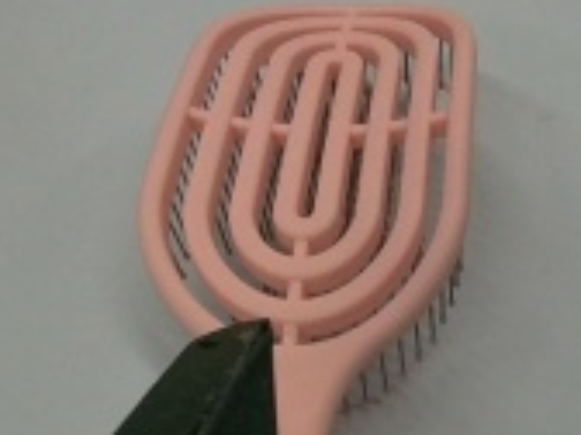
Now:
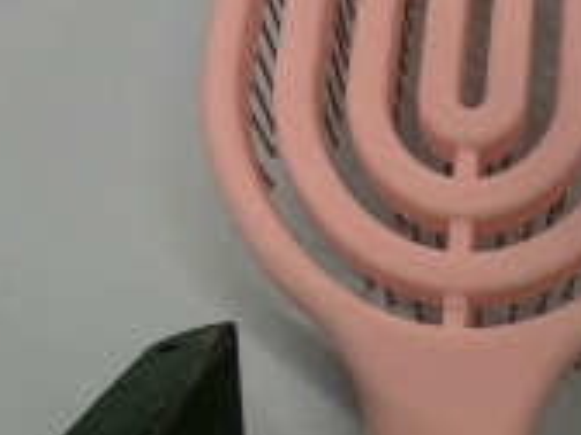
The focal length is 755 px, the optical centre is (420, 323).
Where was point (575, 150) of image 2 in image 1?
[366, 240]
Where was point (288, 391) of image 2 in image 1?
hidden
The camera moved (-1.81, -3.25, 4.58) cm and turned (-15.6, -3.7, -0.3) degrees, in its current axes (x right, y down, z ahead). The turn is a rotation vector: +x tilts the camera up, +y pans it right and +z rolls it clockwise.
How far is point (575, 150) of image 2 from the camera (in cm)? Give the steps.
Same point in image 1: (366, 240)
Lens distortion: small
With the camera's turn undone = (366, 240) rotated by (15.6, 3.7, 0.3) degrees = (414, 20)
Disparity in x = 414 - 575 = -161 px
Pixels from centre = 414 - 420 = -6 px
Depth = (focal length × move right - pixels from centre × move ahead) / disparity = (755 × (-1.81) - (-6) × 4.58) / (-161) = (-1366.55 - (-27.48)) / (-161) = -1339.07 / (-161) = 8.3 cm
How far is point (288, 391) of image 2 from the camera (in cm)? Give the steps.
Same point in image 1: hidden, so can't triangulate
Depth ≈ 11.9 cm
